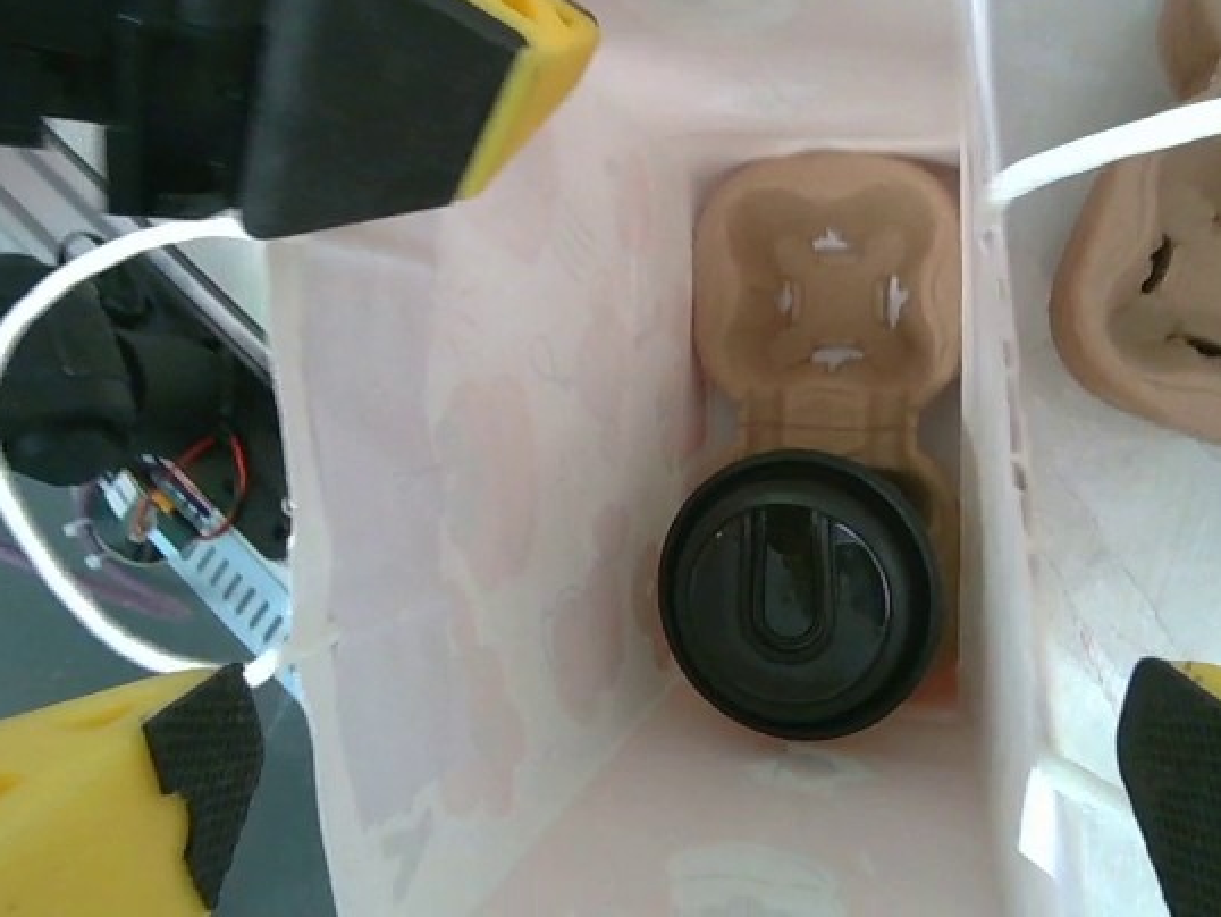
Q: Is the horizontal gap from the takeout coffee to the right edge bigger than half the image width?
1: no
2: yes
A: 1
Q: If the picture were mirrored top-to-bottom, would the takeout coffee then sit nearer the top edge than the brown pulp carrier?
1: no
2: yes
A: 2
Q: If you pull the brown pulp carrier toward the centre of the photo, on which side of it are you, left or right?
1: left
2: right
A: 1
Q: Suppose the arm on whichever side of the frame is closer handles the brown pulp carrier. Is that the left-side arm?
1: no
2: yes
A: 1
